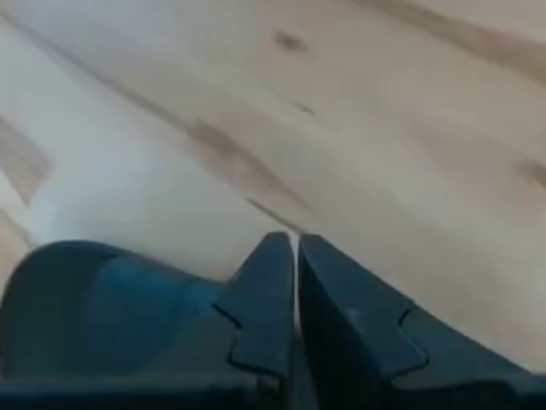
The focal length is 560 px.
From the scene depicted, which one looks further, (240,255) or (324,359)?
(240,255)

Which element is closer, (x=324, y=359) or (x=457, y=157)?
(x=324, y=359)

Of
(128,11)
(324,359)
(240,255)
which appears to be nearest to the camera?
(324,359)

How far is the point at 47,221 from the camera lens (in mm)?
322

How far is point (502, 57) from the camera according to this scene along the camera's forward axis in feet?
0.873

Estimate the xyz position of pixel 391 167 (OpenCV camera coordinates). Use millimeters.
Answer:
(57, -18, 272)

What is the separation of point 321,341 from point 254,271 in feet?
0.048

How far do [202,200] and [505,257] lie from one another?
14.9 cm

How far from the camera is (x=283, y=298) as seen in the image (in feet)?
0.255

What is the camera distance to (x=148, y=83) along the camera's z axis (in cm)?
32.0

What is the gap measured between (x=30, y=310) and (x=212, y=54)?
0.548 feet

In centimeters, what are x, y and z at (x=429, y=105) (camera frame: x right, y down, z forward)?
(7.6, -4.9, 27.2)

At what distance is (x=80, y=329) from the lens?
262 mm

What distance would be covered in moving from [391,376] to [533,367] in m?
0.211

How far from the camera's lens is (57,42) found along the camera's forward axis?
345 mm

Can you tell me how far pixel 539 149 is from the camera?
0.254 m

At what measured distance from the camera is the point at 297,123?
0.290 meters
